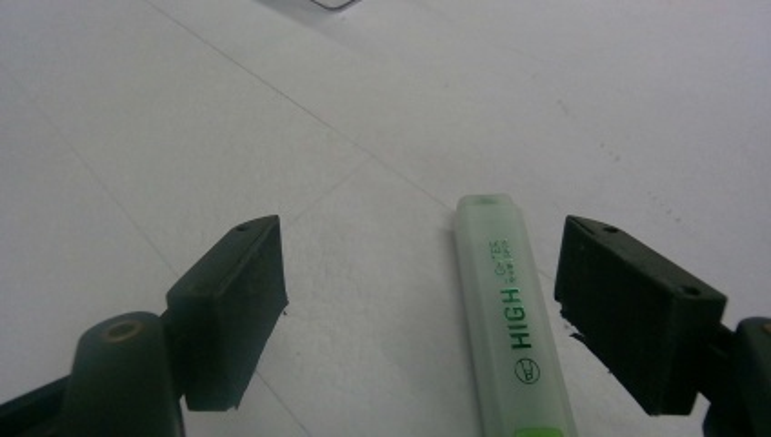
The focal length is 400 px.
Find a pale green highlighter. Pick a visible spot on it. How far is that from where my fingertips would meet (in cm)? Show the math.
Where the fingertips would meet: pixel (416, 241), depth: about 11.2 cm
Pale green highlighter: pixel (520, 383), depth: about 11.3 cm
Forward = object depth - fingertip depth = 11.3 - 11.2 = 0.1 cm
Right of the fingertips: about 3.0 cm
Down from the fingertips: about 4.1 cm
Distance = sqrt(forward^2 + right^2 + down^2) = sqrt(0.1^2 + 3.0^2 + 4.1^2) = 5.1 cm
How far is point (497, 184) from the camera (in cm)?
16.9
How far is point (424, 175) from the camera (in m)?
0.173
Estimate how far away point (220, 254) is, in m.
0.079
